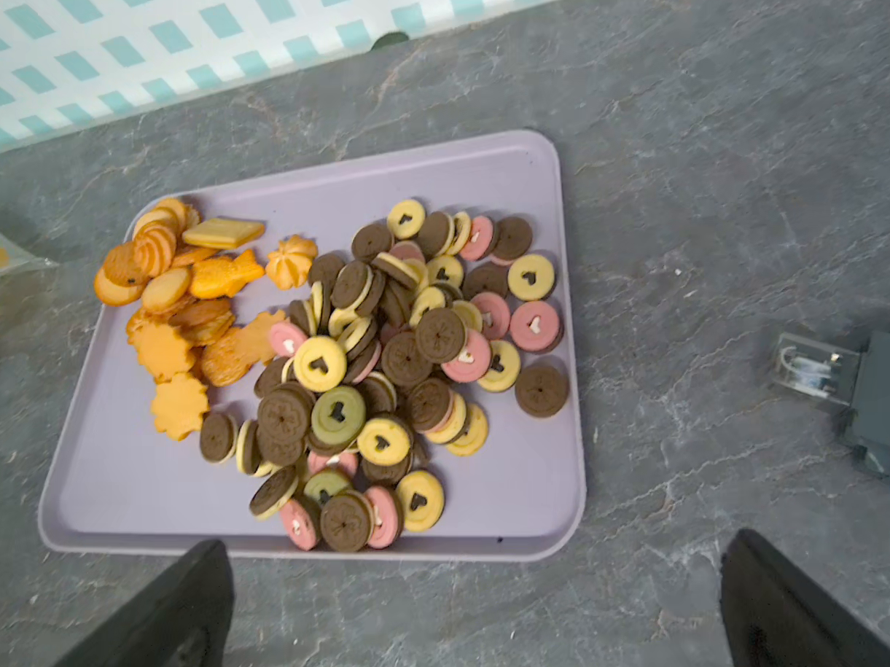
[request] Is the lilac tray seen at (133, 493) further left than the gripper is?
[reply] yes
[request] How far is it, along the gripper's heading, from the fingertips to the lilac tray in inches? Answer in a sentence.
[reply] That'd be 7.4 inches.
